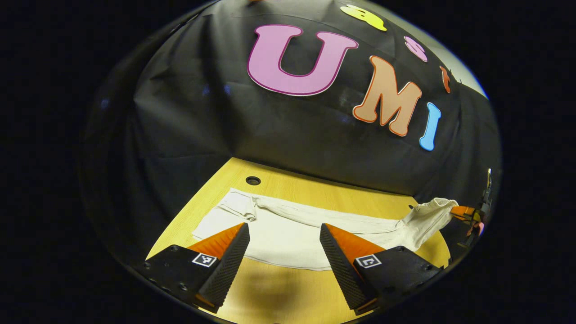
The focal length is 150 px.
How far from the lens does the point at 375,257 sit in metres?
0.058
